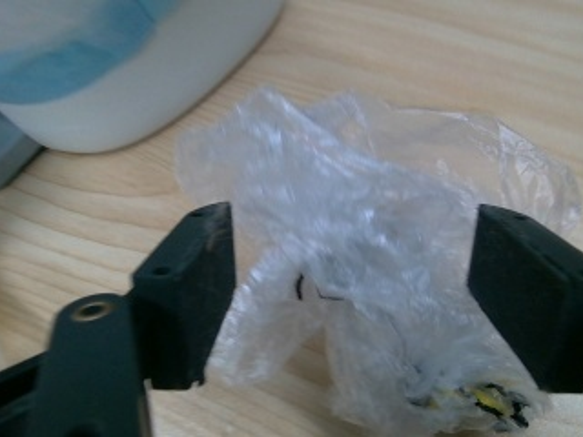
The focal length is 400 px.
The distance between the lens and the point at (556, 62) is 19.6 cm.
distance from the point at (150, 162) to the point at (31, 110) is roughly 4.8 cm
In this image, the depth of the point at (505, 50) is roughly 20.4 cm.
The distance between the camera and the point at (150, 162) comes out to 18.9 cm.
